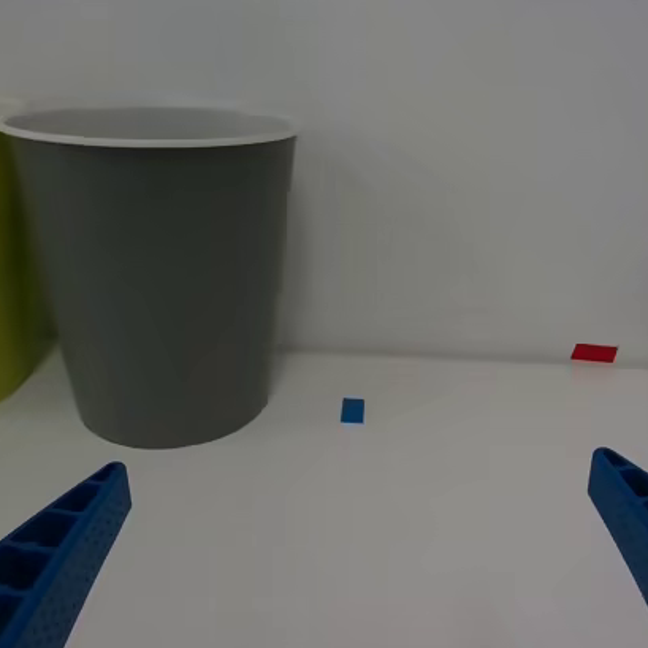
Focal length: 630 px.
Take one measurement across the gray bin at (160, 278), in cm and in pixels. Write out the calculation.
Physical size ≈ 28.9 cm
Edges: (145, 106), (145, 449)
Size in the image = 449 - 106 = 343 px
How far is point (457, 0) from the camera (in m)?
0.508
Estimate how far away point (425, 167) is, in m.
0.562
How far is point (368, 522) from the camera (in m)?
0.405
